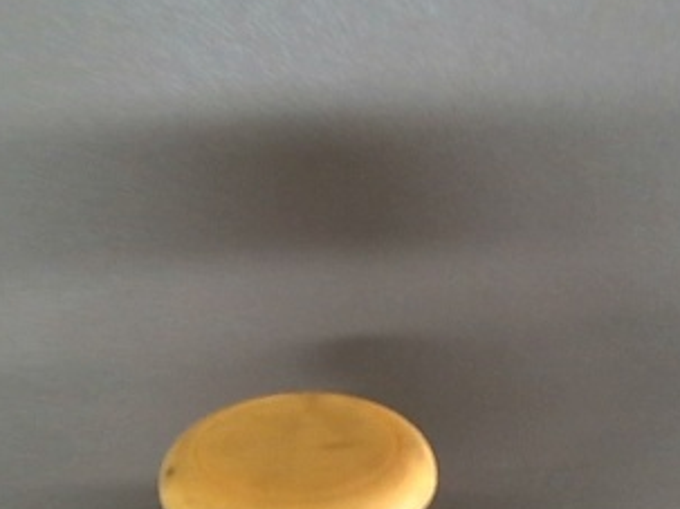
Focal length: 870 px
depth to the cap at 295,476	0.13 m
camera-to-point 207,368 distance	0.19 m
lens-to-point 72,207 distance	0.19 m
